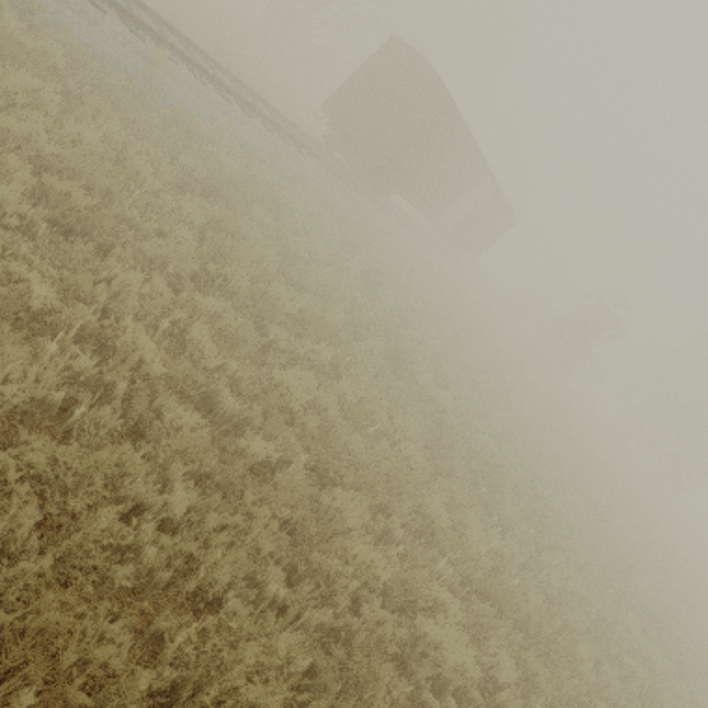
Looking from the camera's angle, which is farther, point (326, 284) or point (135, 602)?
point (326, 284)

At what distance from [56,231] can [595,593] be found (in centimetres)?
1184

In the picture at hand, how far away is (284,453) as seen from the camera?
654 centimetres

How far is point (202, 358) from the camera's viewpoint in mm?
6630

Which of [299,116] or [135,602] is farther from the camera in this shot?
[299,116]

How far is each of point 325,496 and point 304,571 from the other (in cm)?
94

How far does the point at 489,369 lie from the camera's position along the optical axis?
21046 mm

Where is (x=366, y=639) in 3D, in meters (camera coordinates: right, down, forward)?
(0.15, 2.62, 5.66)

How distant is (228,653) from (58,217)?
4.79m

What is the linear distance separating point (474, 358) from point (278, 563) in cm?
1473

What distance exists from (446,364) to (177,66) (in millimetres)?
9204

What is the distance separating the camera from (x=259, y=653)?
13.4ft

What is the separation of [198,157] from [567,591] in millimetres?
9982

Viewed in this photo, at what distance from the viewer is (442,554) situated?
8.63m

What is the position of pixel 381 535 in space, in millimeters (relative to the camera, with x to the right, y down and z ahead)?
(391, 2267, 7635)

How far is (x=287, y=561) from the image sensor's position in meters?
5.47

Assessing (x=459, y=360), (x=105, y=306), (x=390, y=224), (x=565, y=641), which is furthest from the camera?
(x=390, y=224)

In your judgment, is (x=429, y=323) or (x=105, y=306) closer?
(x=105, y=306)

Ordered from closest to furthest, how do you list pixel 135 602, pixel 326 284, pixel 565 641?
pixel 135 602 → pixel 565 641 → pixel 326 284

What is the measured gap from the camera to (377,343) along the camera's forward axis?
11535 mm

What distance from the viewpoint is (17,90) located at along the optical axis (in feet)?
23.9

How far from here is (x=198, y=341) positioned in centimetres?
651
